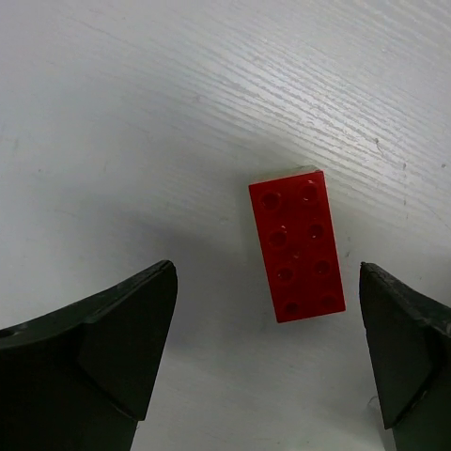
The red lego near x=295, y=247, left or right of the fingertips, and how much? 1.2 centimetres right.
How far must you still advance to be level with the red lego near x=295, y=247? 1.1 centimetres.
